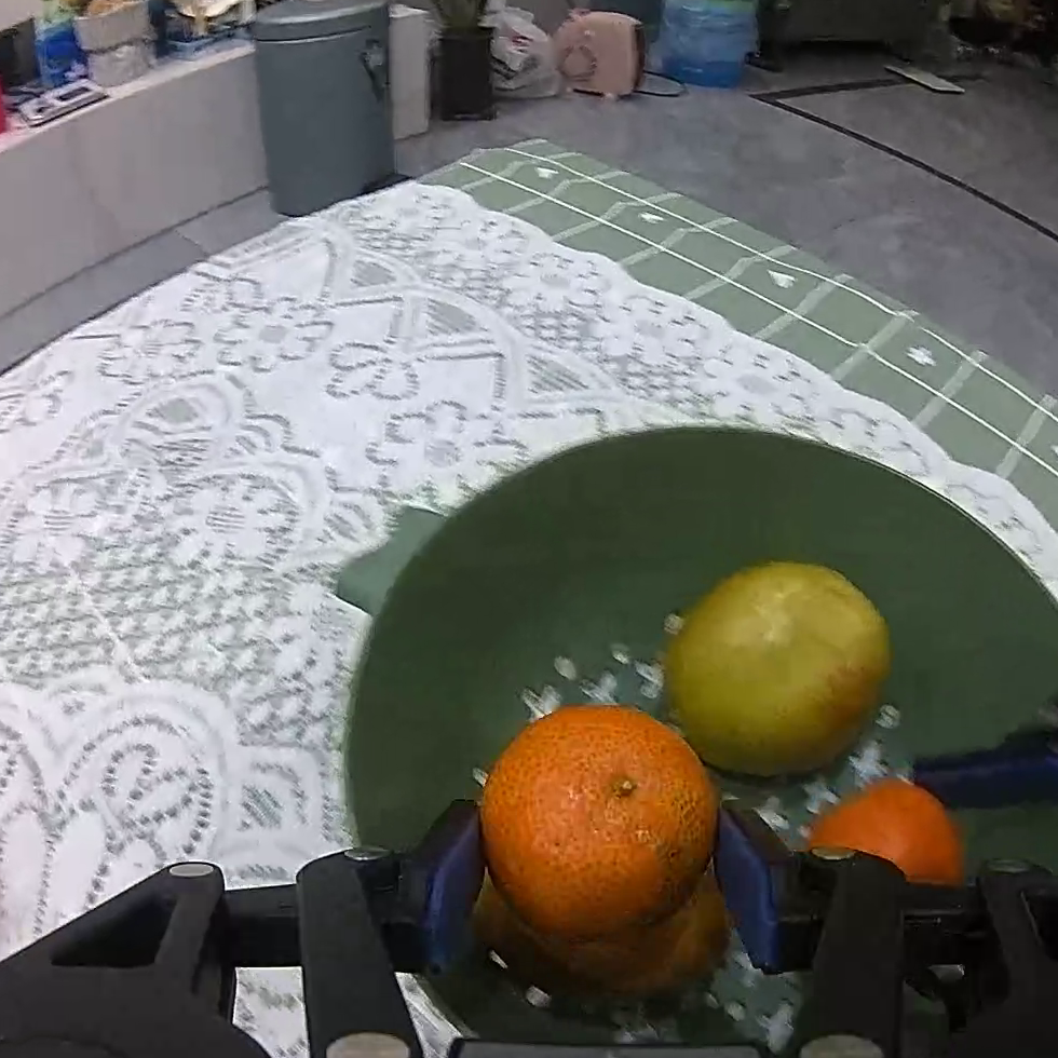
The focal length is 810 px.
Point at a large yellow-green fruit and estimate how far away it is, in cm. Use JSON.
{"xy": [774, 670], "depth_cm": 21.9}
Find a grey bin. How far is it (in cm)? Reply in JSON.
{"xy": [324, 46], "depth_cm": 99.8}
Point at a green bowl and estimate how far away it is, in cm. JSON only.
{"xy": [510, 607], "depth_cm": 23.1}
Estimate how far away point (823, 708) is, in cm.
22.0
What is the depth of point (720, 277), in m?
0.445
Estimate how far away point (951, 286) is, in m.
1.333
